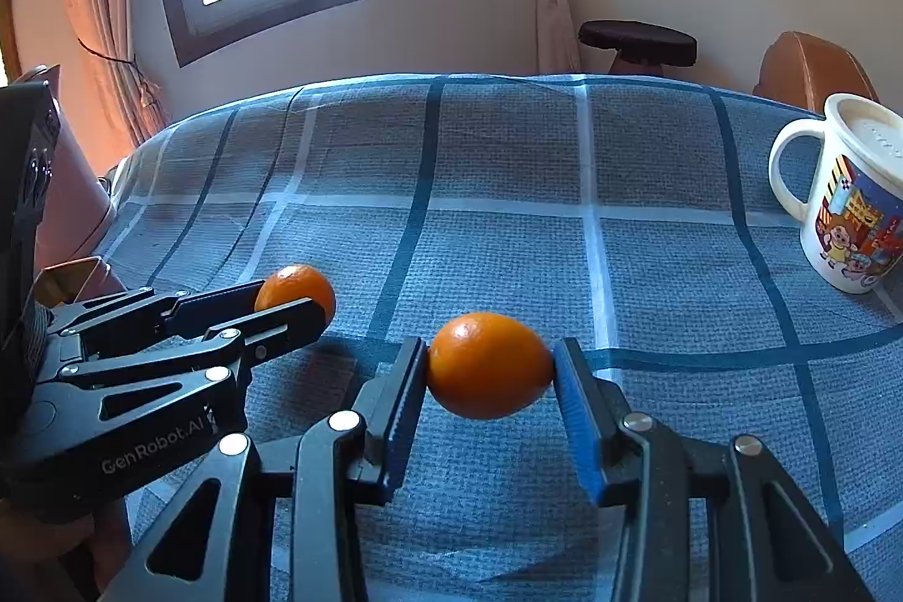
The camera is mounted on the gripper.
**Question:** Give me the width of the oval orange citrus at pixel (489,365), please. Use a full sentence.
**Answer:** A grasp on the oval orange citrus at pixel (489,365) requires a jaw opening of about 0.037 m.

